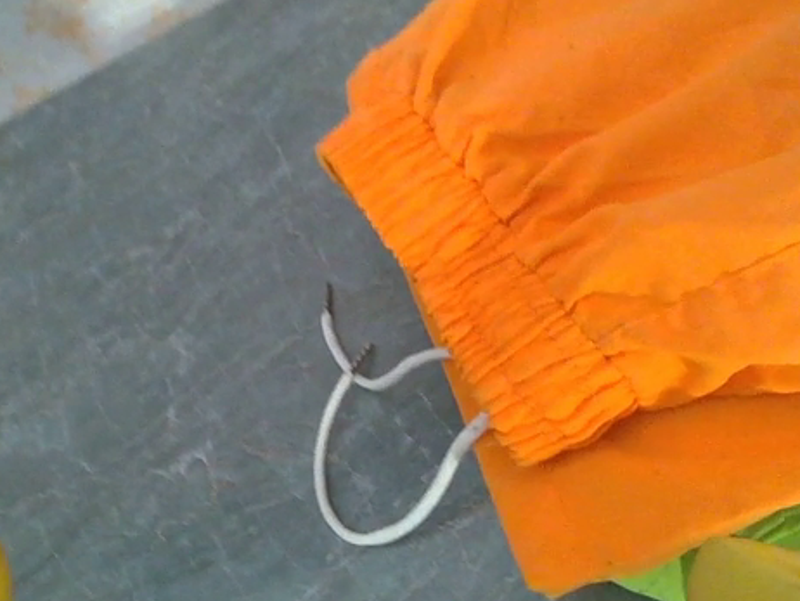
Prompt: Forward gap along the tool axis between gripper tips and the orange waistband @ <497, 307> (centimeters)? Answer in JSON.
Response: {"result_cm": 13.3}

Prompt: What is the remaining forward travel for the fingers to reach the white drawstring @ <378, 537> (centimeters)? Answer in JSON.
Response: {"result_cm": 13.5}

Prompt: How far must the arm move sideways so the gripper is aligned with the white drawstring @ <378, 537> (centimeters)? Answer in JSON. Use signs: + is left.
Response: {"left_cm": -1.2}

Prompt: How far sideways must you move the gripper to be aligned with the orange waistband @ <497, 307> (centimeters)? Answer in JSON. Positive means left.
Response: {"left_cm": -4.9}

